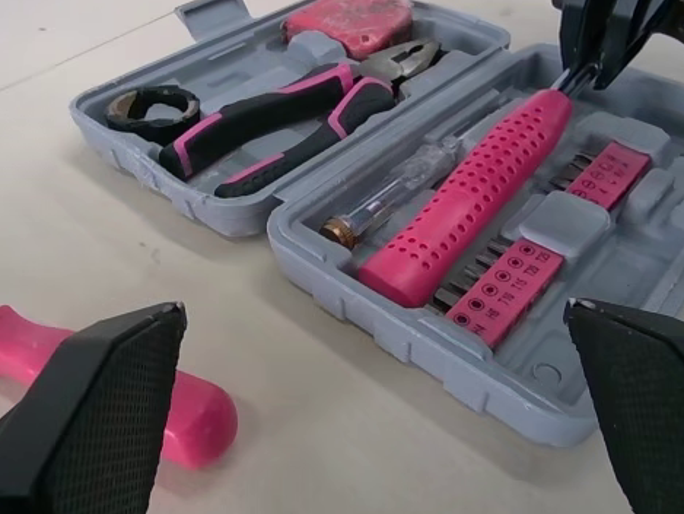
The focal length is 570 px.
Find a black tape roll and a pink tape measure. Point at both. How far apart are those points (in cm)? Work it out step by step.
Black tape roll: pixel (152, 107), depth ≈ 27.1 cm
Pink tape measure: pixel (349, 21), depth ≈ 30.9 cm
Gap across the image ≈ 11.1 cm
Depth gap = 30.9 - 27.1 = 3.8 cm
Straight-line distance = √(gap across the image² + depth gap²) = √(11.1² + 3.8²) = 11.7 cm
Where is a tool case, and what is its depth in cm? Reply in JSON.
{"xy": [454, 359], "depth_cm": 15.6}
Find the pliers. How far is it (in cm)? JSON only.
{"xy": [279, 119], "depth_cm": 25.7}
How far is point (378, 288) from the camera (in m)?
0.180
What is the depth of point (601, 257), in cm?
20.1
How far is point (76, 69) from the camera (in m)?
0.328
